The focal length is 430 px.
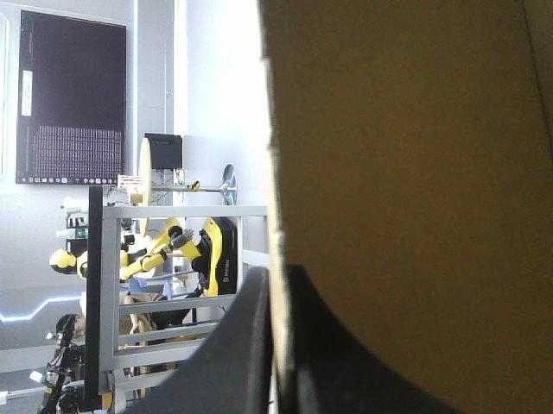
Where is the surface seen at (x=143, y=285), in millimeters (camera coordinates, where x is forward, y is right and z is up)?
(3895, -1179, -912)

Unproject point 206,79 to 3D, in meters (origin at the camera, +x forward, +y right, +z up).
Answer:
(3.995, -0.624, 0.993)

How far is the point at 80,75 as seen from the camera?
4.413m

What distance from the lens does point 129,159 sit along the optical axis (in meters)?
4.560

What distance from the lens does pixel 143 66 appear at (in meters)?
4.640

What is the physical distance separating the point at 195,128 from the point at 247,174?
4.843ft

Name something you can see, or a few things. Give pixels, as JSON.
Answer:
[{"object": "brown box", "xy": [406, 129]}]

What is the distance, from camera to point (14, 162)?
4213mm

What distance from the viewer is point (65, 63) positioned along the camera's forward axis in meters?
4.371

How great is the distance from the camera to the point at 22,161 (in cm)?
422.7

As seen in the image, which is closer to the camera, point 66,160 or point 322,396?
point 322,396

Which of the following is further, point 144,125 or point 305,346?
point 144,125

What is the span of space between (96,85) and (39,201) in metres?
1.302

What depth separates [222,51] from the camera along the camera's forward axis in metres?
3.563

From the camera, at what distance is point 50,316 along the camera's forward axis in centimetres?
427.4

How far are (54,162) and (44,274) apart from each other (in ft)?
3.674
